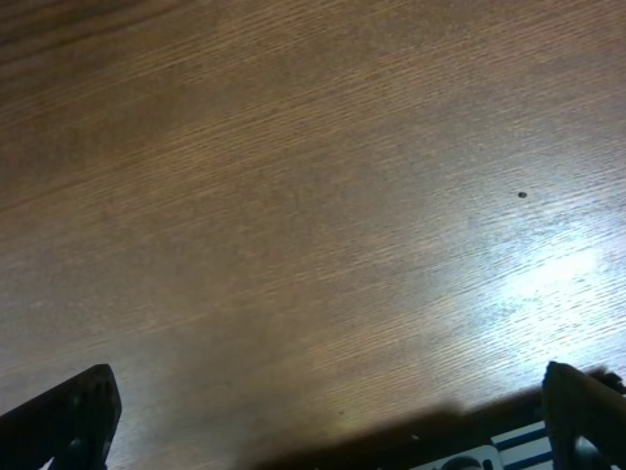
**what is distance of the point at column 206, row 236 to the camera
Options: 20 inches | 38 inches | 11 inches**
11 inches

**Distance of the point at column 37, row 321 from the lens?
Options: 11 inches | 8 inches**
11 inches

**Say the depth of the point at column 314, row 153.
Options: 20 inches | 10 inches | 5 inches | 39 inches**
10 inches

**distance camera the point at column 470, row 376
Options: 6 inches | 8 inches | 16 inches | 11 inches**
11 inches

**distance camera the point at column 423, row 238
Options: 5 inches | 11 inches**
11 inches

